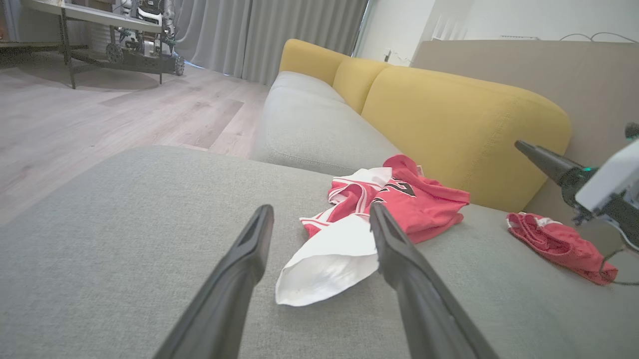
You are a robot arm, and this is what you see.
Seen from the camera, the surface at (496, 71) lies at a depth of 102cm.
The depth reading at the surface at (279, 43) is 300cm.
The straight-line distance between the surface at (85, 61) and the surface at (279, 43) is 195cm.
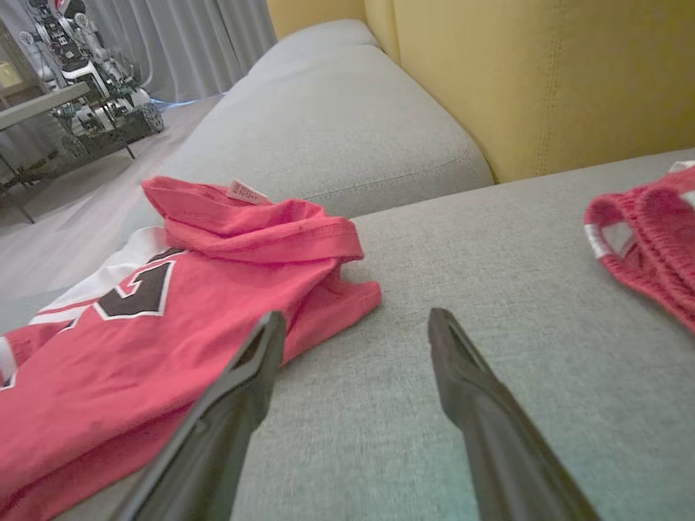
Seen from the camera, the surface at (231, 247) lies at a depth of 21cm.
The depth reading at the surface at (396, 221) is 29cm.
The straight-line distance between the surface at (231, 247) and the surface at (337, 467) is 13cm.
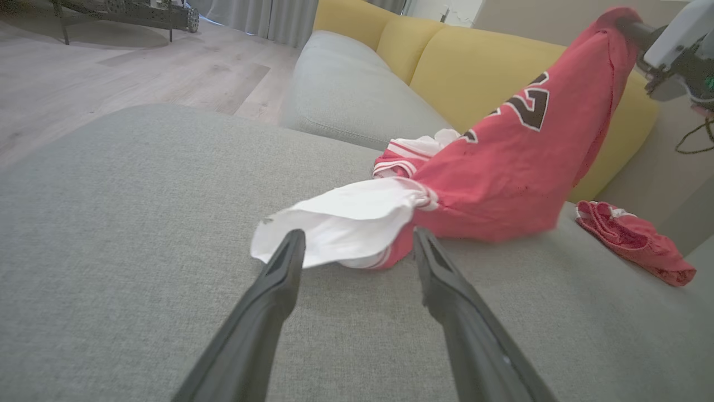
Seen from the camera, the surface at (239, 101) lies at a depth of 133cm.
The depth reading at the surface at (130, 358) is 14cm.
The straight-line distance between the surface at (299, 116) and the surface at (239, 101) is 89cm.
